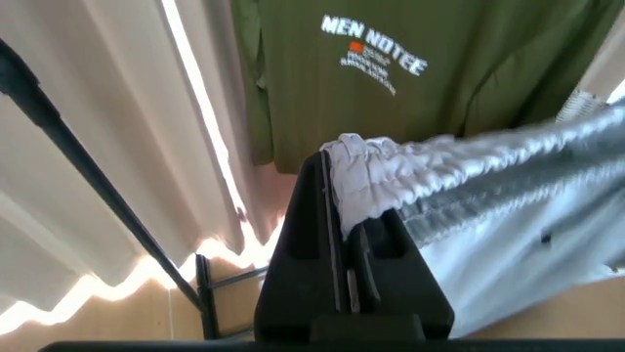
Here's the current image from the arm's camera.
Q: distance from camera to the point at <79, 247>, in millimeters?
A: Approx. 787 millimeters.
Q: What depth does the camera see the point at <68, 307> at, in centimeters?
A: Approx. 95.9 centimeters.
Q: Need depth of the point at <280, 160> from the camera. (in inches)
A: Approx. 28.9 inches.
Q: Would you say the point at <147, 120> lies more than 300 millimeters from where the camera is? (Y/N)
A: Y.
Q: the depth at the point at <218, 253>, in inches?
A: Approx. 41.1 inches.
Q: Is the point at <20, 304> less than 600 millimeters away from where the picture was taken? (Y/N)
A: N.
